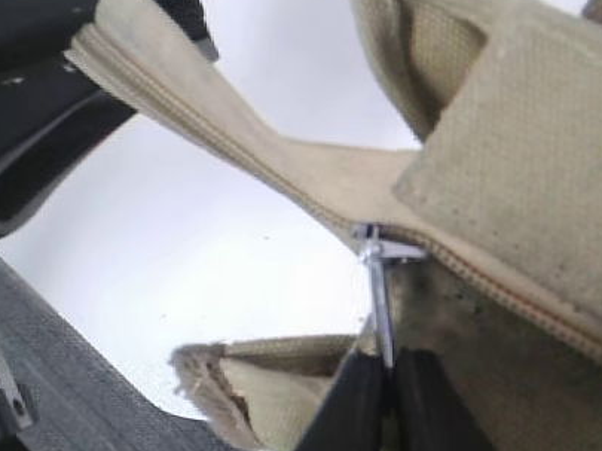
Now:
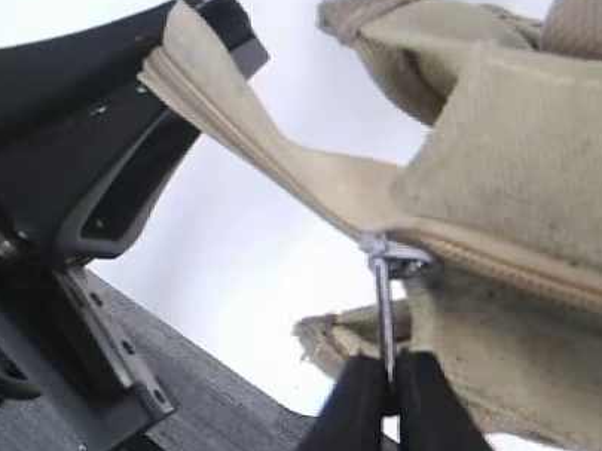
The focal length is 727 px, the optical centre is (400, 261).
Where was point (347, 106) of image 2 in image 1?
[274, 89]
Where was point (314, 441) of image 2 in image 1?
on the gripper
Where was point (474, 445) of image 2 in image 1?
on the gripper
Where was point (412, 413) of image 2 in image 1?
on the gripper
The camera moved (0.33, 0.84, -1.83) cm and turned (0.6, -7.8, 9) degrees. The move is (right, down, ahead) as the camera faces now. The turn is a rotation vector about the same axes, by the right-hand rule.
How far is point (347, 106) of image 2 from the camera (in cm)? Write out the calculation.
In image 1: (274, 89)
Lens distortion: small
Without the rotation = (274, 89) rotated by (-0.6, 7.8, -9) degrees = (350, 113)
Disparity in y = 113 - 106 = 7 px, too small to triangulate
Depth ≈ 40.8 cm
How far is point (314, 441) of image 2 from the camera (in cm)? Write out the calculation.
In image 1: it moves with the camera, so can't triangulate
Depth ≈ 9.1 cm
